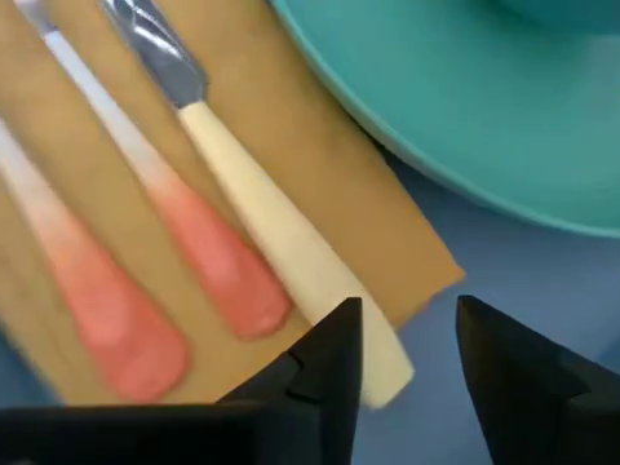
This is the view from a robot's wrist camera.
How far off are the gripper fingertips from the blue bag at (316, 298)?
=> I'd need a view that shows the blue bag, and this one doesn't.
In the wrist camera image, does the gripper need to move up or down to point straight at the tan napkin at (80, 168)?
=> Per the wrist feed, pointing the jaws at the tan napkin at (80, 168) needs a move up.
